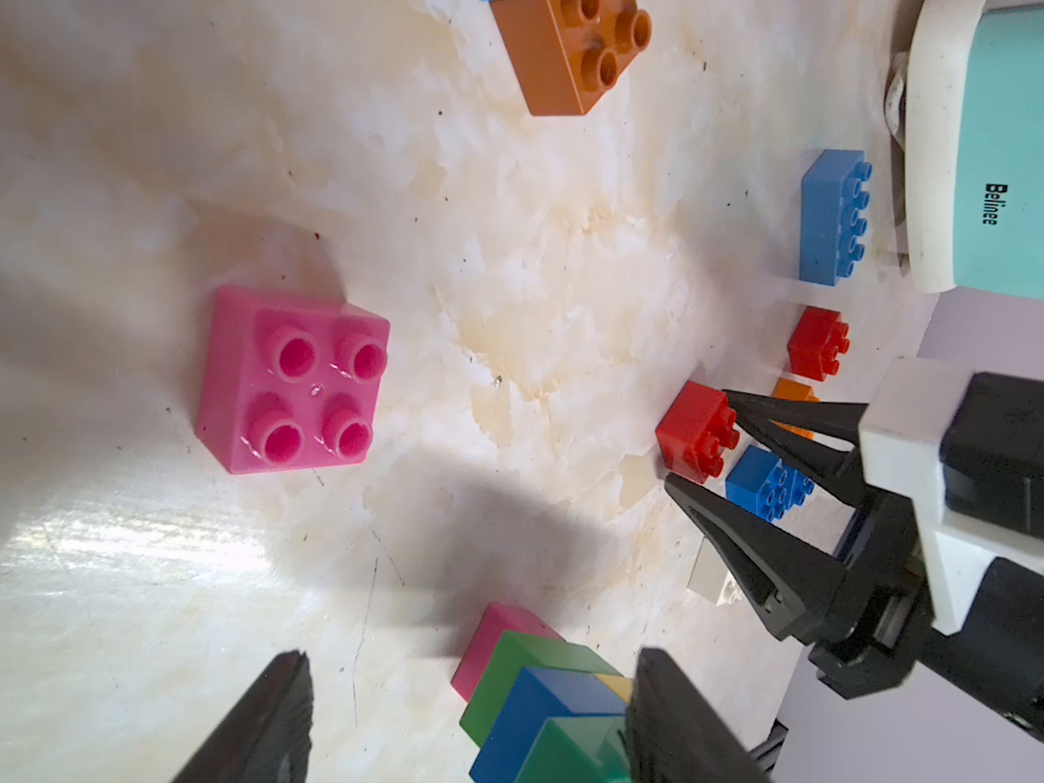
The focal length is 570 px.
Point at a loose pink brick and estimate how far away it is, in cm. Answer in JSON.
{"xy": [293, 380], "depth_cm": 10.7}
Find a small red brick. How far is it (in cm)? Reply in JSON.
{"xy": [693, 425], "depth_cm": 26.3}
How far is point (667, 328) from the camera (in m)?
0.247
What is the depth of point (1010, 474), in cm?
14.9
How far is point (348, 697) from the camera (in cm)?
17.4
